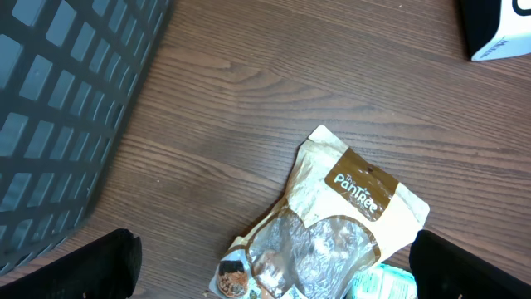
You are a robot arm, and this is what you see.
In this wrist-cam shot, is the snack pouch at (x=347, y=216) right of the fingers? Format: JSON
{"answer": true}
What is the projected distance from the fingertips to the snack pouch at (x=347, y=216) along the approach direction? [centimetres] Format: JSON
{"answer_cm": 15.5}
